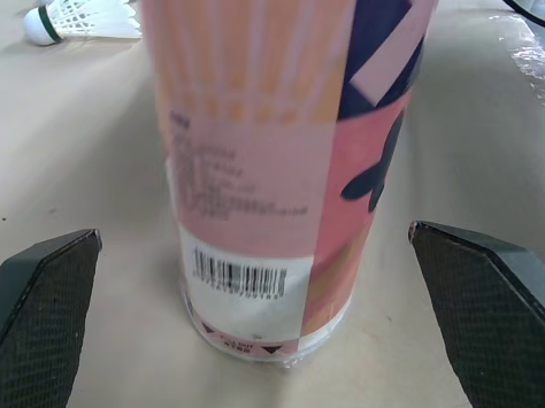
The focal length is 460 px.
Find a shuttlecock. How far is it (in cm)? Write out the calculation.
Pixel: (94, 9)
Edges: (25, 15), (130, 6)
Size in the image = √((130 - 25)² + (15 - 6)²) = 105 px
Actual size ≈ 7.1 cm
Depth = focal length × actual size / size in the image = 460 × 7.1 / 105 = 31.1 cm
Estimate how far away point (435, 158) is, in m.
0.22
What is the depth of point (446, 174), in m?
0.21
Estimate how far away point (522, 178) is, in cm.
21.1
